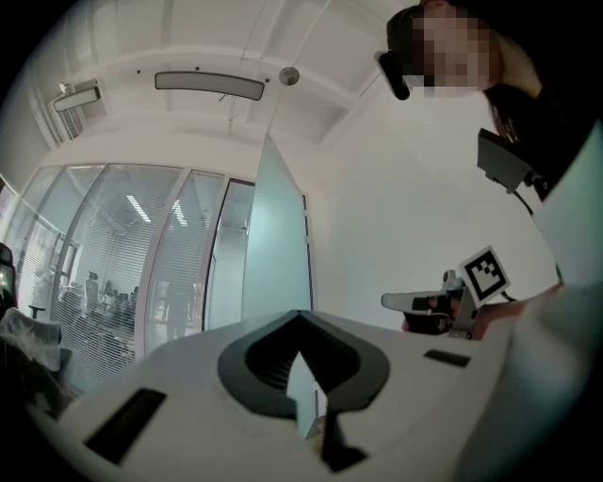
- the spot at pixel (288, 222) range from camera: 105.3 centimetres
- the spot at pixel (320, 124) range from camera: 202.8 centimetres
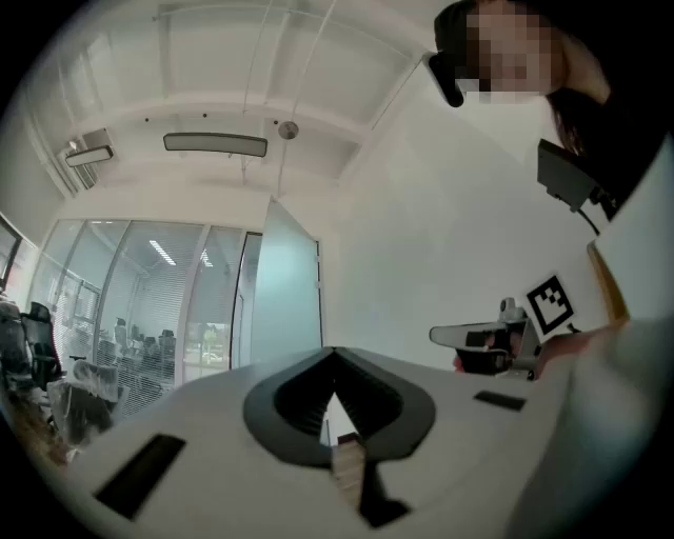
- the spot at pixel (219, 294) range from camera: 131.9 centimetres
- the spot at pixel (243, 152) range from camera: 123.8 centimetres
